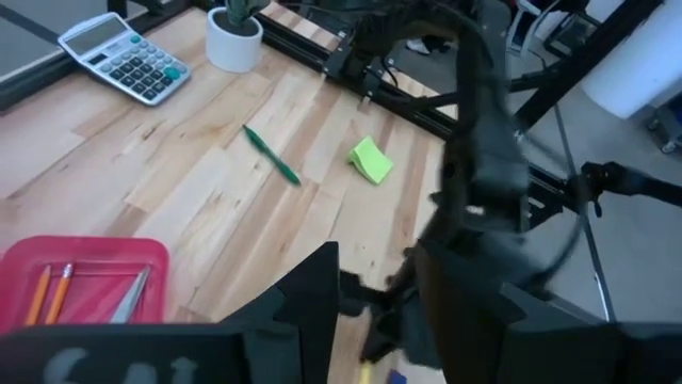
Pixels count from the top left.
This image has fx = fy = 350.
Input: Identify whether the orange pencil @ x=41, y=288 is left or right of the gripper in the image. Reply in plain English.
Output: Left for the orange pencil @ x=41, y=288.
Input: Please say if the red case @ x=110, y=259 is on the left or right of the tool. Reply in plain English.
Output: Left for the red case.
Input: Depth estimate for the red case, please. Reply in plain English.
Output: It's roughly 379 mm from the lens.
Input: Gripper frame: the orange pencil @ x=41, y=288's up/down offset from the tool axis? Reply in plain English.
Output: Nudge it 148 mm down.
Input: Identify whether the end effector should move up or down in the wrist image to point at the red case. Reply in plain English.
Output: Should be down.
